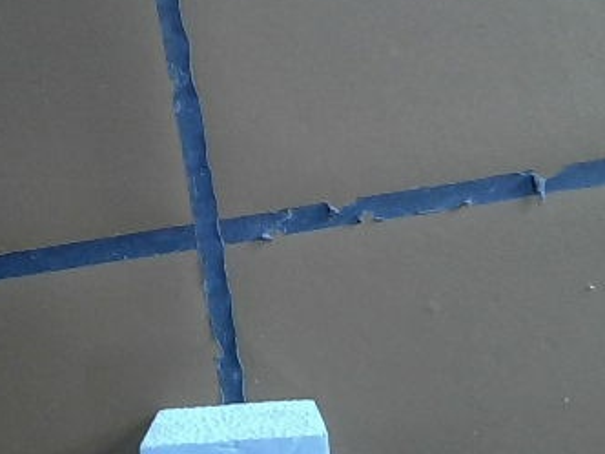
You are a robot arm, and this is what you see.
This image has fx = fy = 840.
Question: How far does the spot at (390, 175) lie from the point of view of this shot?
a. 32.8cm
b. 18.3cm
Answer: a.

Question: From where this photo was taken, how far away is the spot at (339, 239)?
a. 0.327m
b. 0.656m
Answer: a.

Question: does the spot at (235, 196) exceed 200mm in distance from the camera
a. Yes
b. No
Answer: a.

